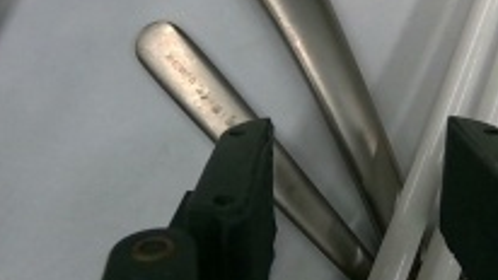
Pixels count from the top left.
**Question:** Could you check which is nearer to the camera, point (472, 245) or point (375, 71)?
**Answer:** Point (472, 245).

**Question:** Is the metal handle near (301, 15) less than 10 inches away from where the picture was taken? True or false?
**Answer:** True.

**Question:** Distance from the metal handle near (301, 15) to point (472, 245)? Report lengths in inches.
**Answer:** Straight line: 2.7 inches.

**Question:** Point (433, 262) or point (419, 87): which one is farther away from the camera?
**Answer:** Point (419, 87) sits farther back.

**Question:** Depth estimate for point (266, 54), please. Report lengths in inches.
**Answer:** That's 5.2 inches.

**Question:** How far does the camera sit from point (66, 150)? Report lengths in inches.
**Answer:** Roughly 5.4 inches.

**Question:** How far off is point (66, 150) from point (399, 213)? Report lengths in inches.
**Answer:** approx 3.3 inches

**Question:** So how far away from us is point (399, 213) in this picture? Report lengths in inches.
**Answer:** 4.9 inches or so.

